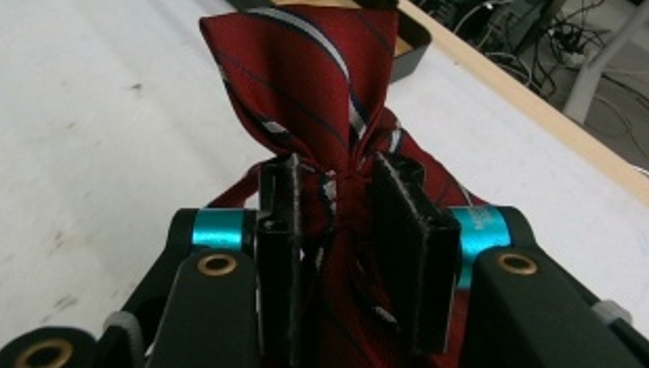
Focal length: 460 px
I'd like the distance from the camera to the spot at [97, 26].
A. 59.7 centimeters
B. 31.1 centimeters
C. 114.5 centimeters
B
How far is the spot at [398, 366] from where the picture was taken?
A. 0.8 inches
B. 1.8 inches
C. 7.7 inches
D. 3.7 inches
D
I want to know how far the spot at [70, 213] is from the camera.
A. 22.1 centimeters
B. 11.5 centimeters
A
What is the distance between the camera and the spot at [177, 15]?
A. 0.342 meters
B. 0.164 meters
A
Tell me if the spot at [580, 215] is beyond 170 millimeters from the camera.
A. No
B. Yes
B
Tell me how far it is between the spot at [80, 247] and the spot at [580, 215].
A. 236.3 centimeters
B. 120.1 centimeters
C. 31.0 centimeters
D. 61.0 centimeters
C
